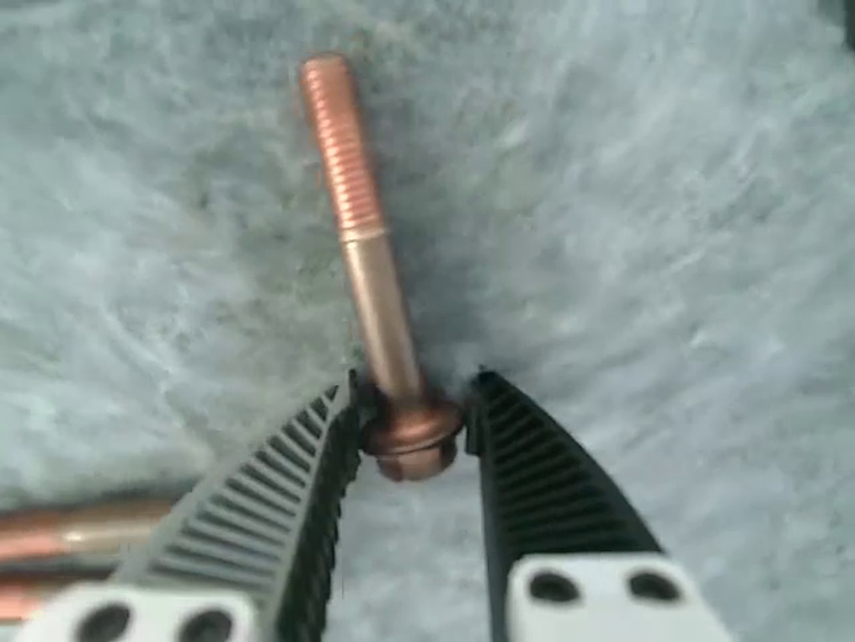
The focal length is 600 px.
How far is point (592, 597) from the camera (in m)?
0.07
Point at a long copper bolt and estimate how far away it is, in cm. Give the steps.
Position in the image: (410, 444)
Edge pixels: (348, 67), (420, 478)
Size in pixels = √((420 - 348)² + (478 - 67)²) = 417 px
True size ≈ 7.7 cm
Depth = focal length × true size / size in pixels = 600 × 7.7 / 417 = 11.1 cm
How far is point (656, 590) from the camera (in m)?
0.08
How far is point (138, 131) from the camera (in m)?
0.11
